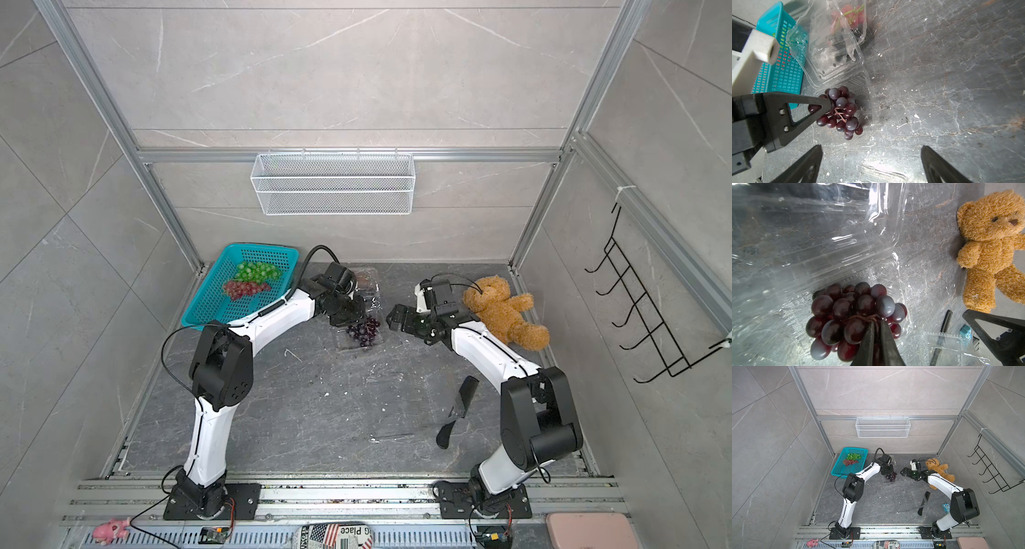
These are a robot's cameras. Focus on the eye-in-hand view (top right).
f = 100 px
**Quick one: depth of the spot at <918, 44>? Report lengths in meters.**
approx. 0.205 m

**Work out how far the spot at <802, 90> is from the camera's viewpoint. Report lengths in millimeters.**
approx. 394 mm

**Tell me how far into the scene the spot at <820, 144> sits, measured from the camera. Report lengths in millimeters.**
approx. 314 mm

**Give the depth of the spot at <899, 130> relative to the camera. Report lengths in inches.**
approx. 8.1 in

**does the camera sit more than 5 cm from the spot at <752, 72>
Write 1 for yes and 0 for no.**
1

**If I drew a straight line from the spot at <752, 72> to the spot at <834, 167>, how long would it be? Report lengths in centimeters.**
approx. 26.8 cm

